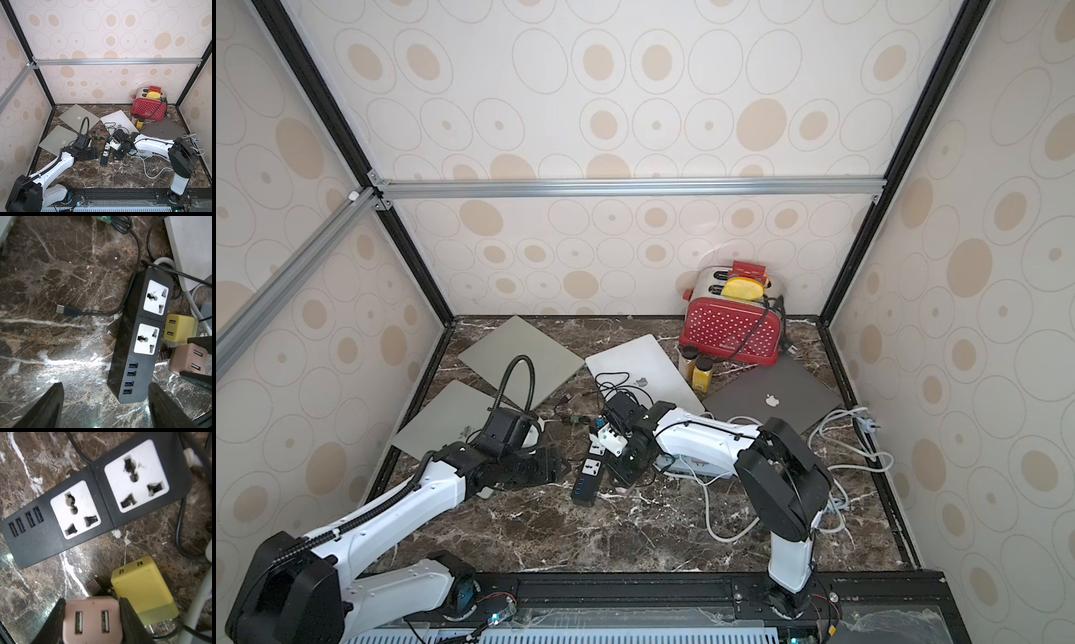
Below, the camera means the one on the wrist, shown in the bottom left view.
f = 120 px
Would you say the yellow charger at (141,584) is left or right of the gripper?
right
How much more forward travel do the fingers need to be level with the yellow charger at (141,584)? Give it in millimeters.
8 mm
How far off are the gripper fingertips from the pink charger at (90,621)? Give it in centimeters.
2.1 cm
